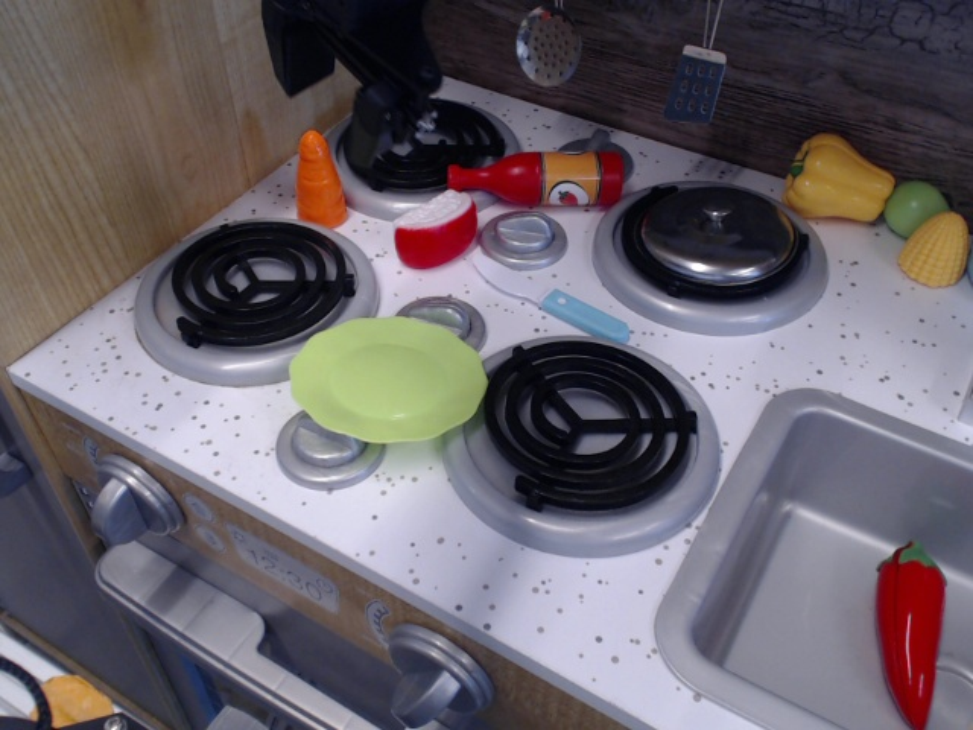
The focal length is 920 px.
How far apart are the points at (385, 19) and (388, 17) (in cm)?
0.2
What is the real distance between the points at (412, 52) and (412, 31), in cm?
1.1
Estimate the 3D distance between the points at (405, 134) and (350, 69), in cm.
4.1
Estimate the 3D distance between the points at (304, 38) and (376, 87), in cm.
5.8
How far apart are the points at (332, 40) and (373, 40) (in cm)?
2.8
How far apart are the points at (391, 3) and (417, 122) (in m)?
0.046
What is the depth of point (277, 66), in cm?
41.5
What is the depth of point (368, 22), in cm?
36.0
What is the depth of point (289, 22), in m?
0.393
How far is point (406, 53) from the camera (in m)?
0.364
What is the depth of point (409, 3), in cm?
37.2
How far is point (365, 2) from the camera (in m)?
0.347
